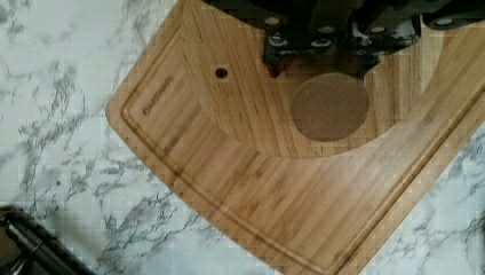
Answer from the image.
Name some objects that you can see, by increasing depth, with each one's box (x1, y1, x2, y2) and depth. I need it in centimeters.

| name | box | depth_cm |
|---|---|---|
| black metal object | [0, 209, 94, 275] | 30.7 |
| rectangular wooden cutting board | [106, 2, 485, 274] | 32.2 |

